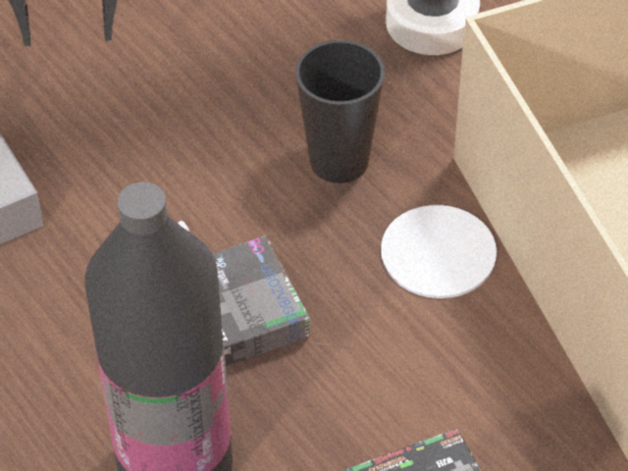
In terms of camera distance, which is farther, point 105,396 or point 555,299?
point 555,299

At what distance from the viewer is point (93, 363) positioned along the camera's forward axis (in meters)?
1.41

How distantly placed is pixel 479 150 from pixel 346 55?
137mm

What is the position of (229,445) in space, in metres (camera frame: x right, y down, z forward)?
(-0.063, 0.156, 1.315)

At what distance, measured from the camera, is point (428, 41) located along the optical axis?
160.0cm

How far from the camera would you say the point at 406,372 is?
1400mm

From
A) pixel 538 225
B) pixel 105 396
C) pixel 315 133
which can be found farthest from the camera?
pixel 315 133

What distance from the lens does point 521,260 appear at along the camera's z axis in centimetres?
144.8

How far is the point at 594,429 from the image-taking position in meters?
1.36

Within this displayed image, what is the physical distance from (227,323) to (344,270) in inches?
4.81

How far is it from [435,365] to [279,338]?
0.412 feet

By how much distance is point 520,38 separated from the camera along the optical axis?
1445 millimetres

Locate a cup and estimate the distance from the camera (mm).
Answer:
[341, 122], 1450 mm

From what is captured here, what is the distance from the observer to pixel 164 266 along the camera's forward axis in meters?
1.13

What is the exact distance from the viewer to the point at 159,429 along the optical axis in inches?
48.49

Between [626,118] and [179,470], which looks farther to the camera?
[626,118]

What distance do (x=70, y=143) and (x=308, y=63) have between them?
23.3 centimetres

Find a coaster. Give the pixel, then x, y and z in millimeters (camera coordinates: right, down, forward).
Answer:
(439, 251), at (104, 13, 1470)

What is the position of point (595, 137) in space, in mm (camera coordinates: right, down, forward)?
(246, -85, 1550)
